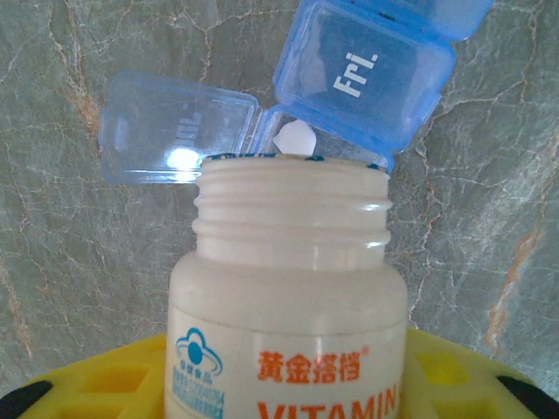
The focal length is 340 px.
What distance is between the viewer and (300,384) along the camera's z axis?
0.173 ft

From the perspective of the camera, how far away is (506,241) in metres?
0.12

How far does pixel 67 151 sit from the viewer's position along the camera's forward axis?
14.5cm

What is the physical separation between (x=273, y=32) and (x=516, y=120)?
0.08 meters

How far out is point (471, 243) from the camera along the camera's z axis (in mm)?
122

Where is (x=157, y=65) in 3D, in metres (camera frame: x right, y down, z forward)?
(-0.041, -0.051, 0.119)

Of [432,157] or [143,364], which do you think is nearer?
[143,364]

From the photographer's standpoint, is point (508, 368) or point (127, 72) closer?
point (508, 368)

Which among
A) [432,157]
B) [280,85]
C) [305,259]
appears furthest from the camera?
[432,157]

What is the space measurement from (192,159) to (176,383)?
5.5 cm

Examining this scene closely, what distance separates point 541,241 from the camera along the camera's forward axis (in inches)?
4.54

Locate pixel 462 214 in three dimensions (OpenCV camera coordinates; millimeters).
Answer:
(65, 1, 118)

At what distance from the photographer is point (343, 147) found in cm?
11.3

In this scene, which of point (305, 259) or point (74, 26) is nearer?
point (305, 259)

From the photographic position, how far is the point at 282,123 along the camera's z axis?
105mm

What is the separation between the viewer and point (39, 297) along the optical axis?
0.20 metres

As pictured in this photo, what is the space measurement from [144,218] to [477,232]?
0.435ft

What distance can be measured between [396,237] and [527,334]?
0.215 feet

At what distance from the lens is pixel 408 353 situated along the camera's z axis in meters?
0.07

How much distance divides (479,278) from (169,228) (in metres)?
0.13

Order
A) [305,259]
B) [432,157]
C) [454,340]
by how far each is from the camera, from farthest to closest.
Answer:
[454,340] → [432,157] → [305,259]

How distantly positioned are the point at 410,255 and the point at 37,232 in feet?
0.58

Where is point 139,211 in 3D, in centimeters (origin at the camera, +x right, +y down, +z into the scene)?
(-6.0, 0.1, 15.1)
